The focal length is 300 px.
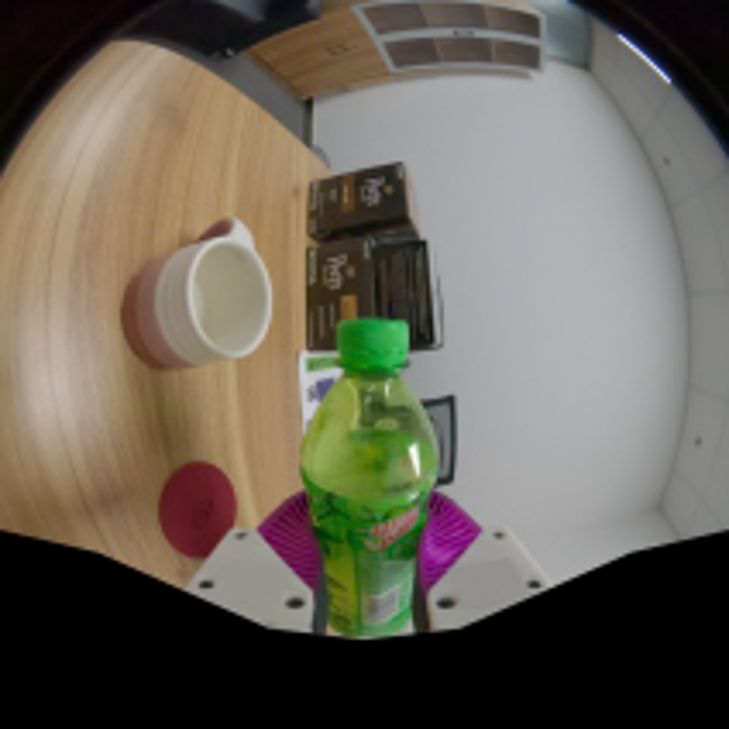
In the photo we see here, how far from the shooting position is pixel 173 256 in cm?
14.5

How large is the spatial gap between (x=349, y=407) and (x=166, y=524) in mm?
197

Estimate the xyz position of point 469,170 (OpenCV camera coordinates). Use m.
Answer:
(0.639, -1.190, 1.469)

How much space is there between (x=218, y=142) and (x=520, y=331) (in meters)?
1.65

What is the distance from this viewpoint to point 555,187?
1296 millimetres

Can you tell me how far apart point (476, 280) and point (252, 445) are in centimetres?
157.2

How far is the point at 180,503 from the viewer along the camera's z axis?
18.5cm

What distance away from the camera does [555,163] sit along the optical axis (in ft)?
4.12

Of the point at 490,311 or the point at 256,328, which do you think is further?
the point at 490,311

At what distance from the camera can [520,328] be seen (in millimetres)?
1504

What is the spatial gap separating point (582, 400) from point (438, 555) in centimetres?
183.5

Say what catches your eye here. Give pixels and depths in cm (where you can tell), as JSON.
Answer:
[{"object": "round wooden table", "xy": [118, 190]}, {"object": "bright green cap", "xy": [376, 338], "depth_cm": 9.7}, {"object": "white mug", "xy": [201, 304], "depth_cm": 20.8}, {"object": "green plastic bottle", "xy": [373, 465], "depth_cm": 9.1}]

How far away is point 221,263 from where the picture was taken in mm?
180

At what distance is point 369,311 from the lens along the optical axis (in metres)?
0.38

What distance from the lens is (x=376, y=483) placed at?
90 mm

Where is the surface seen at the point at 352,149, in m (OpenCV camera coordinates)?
(-0.086, -1.497, 1.696)

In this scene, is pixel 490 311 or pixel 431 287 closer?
pixel 431 287

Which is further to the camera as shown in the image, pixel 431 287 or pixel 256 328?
pixel 431 287
